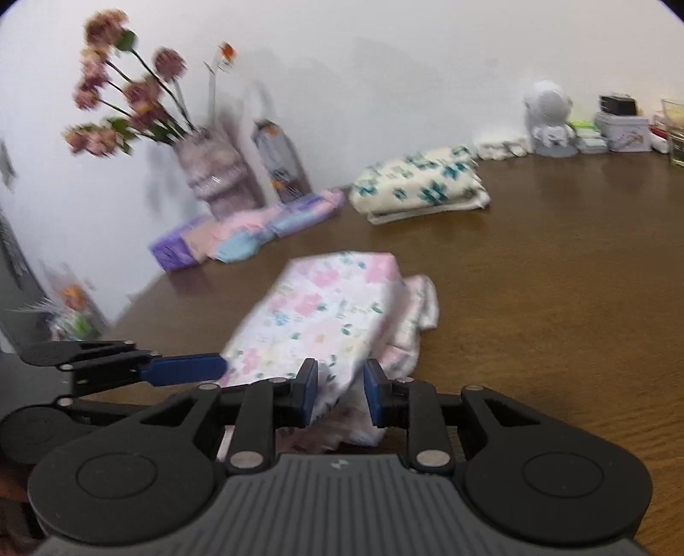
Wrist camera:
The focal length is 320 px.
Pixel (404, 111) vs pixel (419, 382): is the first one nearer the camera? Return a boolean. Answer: false
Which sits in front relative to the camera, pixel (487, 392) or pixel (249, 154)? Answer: pixel (487, 392)
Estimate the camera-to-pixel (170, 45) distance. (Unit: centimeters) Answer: 52.8 centimetres
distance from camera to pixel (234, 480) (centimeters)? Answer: 5.0 centimetres
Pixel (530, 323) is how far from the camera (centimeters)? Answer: 19.5 centimetres
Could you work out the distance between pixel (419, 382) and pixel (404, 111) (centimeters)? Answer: 57.4 centimetres
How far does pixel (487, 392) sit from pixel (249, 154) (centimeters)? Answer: 72.6 centimetres
